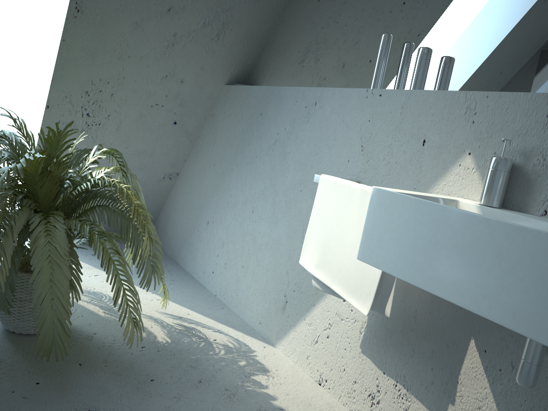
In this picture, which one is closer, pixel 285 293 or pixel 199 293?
pixel 285 293

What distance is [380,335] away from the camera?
172cm

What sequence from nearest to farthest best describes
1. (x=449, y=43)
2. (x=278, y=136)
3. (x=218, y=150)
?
(x=449, y=43)
(x=278, y=136)
(x=218, y=150)

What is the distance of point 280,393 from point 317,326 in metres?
0.32

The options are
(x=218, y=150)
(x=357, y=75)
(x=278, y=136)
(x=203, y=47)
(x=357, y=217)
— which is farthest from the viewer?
(x=218, y=150)

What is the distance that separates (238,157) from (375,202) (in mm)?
1541

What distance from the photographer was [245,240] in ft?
8.40

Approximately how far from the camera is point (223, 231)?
2768 mm

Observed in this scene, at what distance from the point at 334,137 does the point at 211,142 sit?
1180 mm

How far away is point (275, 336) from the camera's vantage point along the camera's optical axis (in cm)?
226

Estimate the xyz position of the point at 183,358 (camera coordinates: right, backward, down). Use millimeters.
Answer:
(-378, -1990, 641)

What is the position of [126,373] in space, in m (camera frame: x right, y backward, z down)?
(-0.56, -1.80, 0.63)

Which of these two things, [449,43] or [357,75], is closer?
[449,43]

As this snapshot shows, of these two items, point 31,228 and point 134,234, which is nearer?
point 31,228

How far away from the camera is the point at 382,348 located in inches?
67.4

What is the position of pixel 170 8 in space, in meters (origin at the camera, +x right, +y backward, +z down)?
(-0.52, -2.42, -1.00)

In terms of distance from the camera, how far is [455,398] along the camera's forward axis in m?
1.46

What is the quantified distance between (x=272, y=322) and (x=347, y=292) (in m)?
0.80

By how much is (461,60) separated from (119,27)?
1.67m

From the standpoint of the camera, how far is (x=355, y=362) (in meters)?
1.82

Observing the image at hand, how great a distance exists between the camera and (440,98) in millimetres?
1586

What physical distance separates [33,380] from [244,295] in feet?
3.67

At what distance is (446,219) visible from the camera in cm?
107
